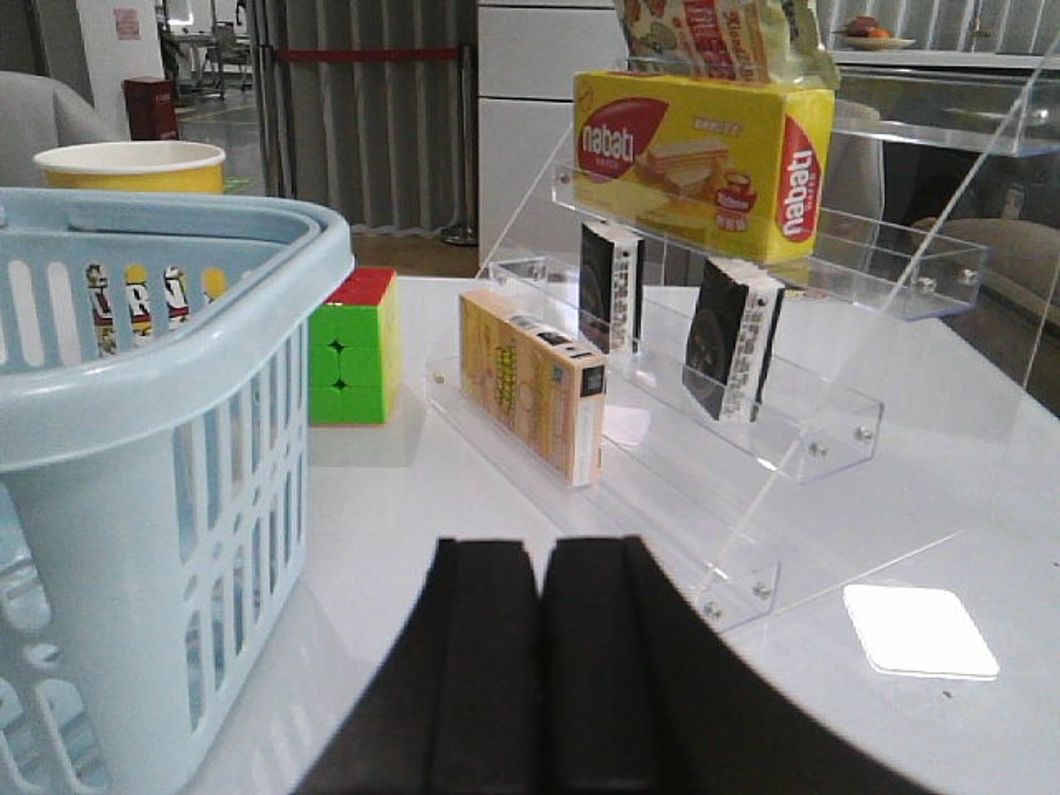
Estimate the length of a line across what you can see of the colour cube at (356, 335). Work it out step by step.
Actual size ≈ 11.3 cm
Edges: (356, 270), (356, 423)
Size in pixels = 423 - 270 = 153 px
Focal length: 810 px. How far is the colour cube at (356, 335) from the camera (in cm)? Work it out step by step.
Distance = focal length * actual size / size in pixels = 810 * 11.3 / 153 = 59.8 cm
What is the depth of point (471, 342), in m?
0.58
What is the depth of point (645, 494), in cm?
50.5
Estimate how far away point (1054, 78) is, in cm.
36.1
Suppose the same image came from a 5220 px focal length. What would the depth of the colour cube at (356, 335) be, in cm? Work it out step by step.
Distance = focal length * actual size / size in pixels = 5220 * 11.3 / 153 = 385.5 cm
